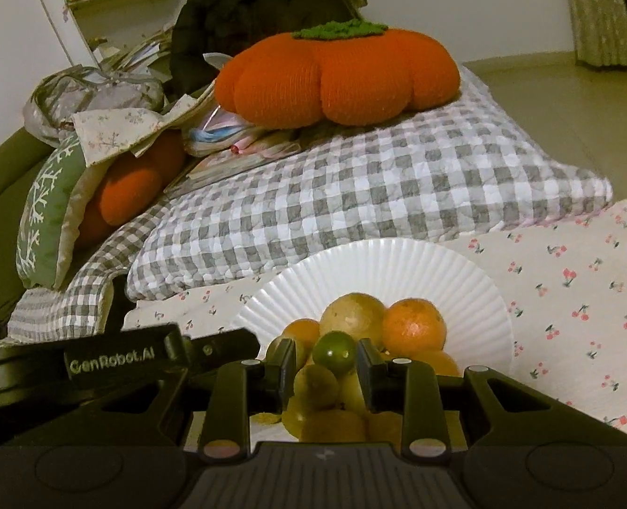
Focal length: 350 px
Range to the small dark green fruit at <336, 353>? Give it in meters.

0.201 metres.

Between the point at <108, 4> and the yellowish round fruit at <354, 315>, how far is it? Give it in meters.

1.966 metres.

How far from the camera would you say the yellowish round fruit at <354, 315> is? Give it in meters.

0.228 metres.

From the small dark green fruit at <336, 353>, how far is the point at <208, 163>? Give it in meters.

0.466 metres.

The point at <53, 241> is how far from the point at <453, 29>? Give it in meters.

2.203 metres.

which one closer to camera, the point at <453, 29> or the point at <53, 241>?

The point at <53, 241>.

